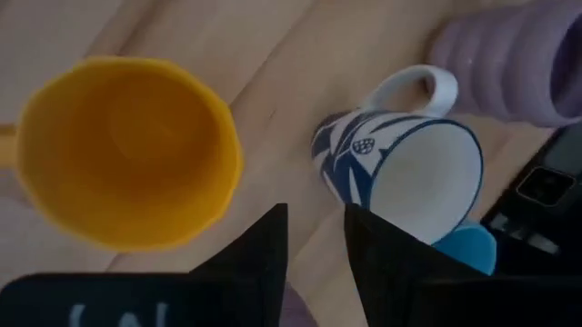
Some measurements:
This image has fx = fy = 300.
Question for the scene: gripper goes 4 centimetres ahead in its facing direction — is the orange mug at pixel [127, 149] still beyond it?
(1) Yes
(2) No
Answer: 1
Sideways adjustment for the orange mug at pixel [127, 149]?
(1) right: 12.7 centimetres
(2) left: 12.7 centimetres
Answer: 2
